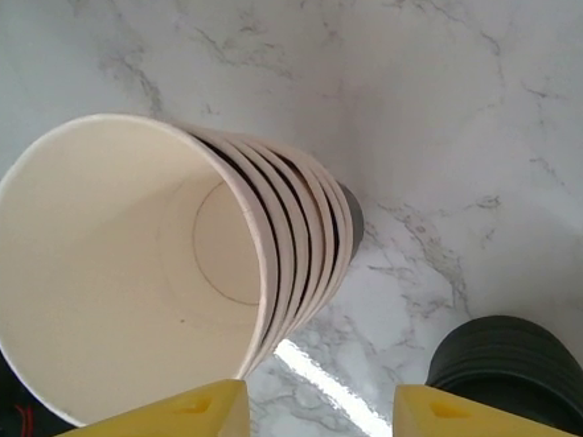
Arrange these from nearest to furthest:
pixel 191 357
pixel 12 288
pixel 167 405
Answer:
pixel 167 405
pixel 12 288
pixel 191 357

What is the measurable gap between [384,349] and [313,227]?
0.182 metres

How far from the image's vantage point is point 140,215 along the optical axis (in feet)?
0.662

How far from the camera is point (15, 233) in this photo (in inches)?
6.19

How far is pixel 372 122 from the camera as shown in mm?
332

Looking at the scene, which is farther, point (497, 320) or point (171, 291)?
point (497, 320)

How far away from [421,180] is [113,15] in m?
0.258

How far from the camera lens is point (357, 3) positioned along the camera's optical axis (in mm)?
332

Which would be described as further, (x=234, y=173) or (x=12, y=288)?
(x=12, y=288)

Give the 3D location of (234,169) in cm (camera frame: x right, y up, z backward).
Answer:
(-1.5, 1.3, -13.9)

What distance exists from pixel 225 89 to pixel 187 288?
0.604 ft

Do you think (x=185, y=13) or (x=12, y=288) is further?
(x=185, y=13)

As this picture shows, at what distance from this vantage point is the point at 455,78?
0.315 m

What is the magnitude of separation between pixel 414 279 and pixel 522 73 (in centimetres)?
14.2

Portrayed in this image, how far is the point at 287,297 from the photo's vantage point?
152mm

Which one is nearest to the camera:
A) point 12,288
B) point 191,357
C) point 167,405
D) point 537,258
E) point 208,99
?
point 167,405

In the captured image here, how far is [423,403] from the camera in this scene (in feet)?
0.262

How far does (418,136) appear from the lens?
0.323m

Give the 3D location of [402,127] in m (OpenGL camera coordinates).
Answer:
(0.071, 0.058, -0.326)

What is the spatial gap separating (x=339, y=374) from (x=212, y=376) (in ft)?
0.616

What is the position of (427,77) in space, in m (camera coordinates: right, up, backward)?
(0.085, 0.089, -0.320)

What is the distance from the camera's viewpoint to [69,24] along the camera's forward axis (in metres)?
0.401

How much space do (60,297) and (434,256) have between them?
0.737ft
